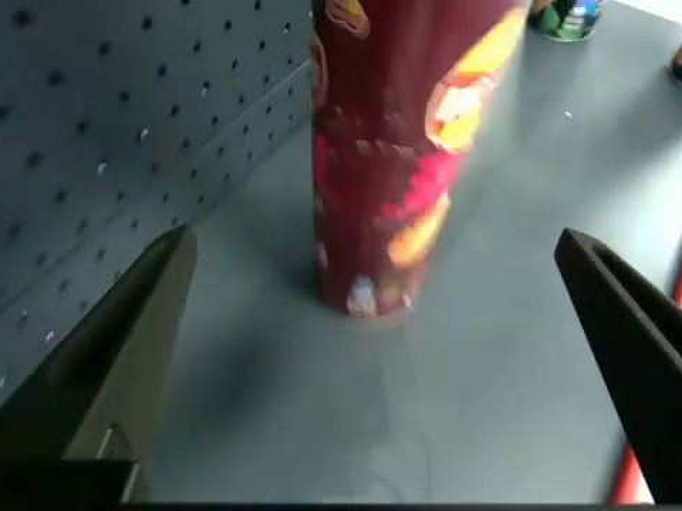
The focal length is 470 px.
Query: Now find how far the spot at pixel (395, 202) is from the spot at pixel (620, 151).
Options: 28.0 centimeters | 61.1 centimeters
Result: 28.0 centimeters
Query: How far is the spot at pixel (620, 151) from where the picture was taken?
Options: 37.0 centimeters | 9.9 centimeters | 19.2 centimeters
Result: 37.0 centimeters
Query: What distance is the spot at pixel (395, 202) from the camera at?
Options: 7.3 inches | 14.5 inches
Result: 7.3 inches
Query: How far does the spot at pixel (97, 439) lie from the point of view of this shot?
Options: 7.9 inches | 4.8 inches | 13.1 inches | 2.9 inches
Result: 2.9 inches
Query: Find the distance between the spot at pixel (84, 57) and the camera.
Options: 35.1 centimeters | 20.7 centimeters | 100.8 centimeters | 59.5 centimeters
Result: 20.7 centimeters
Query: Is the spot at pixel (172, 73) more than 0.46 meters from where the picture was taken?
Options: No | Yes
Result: No
